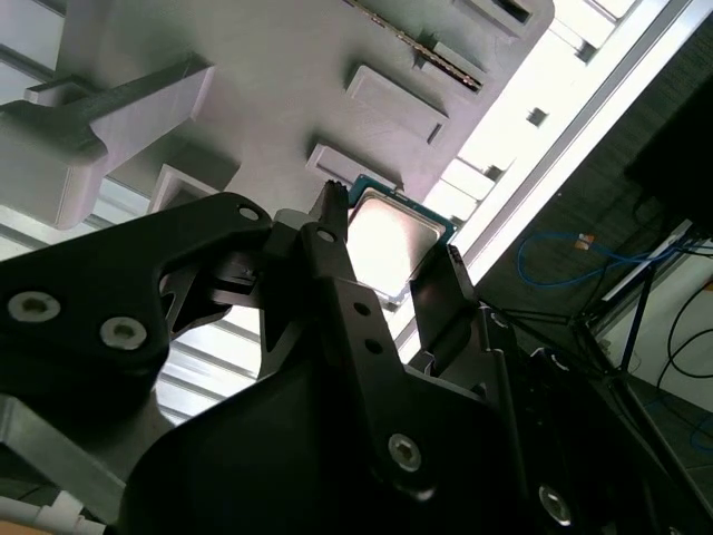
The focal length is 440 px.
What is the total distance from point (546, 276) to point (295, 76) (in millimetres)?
1240

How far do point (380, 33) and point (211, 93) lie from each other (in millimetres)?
98

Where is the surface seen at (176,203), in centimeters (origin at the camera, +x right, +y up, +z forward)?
(-10.8, 3.7, 26.4)

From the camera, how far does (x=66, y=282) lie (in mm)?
71

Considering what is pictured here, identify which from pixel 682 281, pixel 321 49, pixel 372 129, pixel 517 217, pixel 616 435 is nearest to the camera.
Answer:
pixel 616 435

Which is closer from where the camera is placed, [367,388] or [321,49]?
[367,388]

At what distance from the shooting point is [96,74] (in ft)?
0.79

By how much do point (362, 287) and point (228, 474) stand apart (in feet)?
0.16

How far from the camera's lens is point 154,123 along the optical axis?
19.1 centimetres

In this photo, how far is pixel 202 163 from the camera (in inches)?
9.93

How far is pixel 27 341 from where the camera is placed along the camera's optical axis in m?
0.06

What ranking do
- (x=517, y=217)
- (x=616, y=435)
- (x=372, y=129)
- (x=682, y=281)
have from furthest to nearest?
(x=682, y=281) > (x=517, y=217) > (x=372, y=129) > (x=616, y=435)

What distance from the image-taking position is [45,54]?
0.792 feet

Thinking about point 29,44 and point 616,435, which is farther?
point 29,44

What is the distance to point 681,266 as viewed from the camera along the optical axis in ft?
3.71

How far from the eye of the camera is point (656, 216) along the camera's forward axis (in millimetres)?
1192

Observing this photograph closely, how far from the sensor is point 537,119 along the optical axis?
0.842ft

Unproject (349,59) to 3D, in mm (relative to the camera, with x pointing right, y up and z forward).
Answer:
(-3, 110, 234)

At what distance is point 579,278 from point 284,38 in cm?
130.1

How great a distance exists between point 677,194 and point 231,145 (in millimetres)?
1103

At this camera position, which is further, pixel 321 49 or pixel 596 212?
pixel 596 212

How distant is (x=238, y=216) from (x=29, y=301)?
0.05 meters

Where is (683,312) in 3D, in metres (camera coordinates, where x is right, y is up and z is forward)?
(0.915, -0.133, 1.216)
